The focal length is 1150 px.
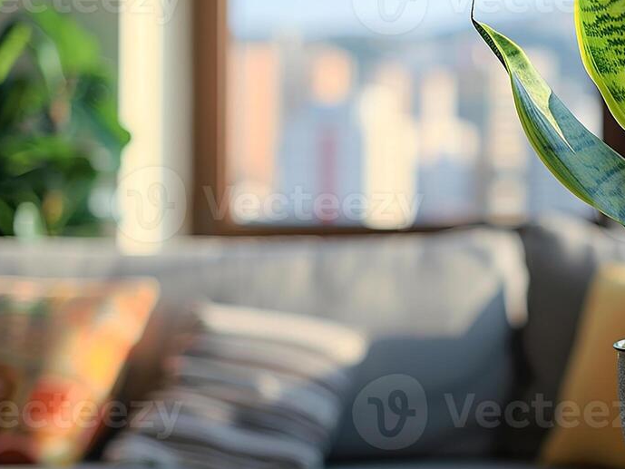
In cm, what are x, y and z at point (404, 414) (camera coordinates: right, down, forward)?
(18, 35, 223)

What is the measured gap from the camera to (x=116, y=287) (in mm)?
2384

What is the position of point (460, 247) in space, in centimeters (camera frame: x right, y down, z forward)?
(31, 3, 240)

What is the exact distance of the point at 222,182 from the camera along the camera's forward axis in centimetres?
351

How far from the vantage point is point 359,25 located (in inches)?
135

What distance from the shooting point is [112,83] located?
3.28m

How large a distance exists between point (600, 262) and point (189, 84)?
5.69 ft

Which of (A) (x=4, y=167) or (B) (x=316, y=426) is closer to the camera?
(B) (x=316, y=426)

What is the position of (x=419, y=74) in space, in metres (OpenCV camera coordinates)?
(0.32, -0.47, 3.39)

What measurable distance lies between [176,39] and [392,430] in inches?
67.6

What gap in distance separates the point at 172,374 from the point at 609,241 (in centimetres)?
89

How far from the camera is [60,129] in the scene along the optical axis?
3235mm

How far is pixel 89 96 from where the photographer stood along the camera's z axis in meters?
3.21

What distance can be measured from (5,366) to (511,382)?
0.96 m

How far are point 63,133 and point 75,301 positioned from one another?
1.00 m

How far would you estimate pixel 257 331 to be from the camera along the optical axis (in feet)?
7.31

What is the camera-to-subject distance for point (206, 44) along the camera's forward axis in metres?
3.55

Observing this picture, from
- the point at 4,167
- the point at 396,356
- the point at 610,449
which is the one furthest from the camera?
the point at 4,167

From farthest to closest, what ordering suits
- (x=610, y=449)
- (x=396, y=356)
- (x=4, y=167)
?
(x=4, y=167) → (x=396, y=356) → (x=610, y=449)

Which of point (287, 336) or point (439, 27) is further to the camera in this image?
point (439, 27)

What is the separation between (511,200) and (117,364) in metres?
1.43

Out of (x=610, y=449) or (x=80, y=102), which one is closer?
(x=610, y=449)

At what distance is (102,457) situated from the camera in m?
2.29
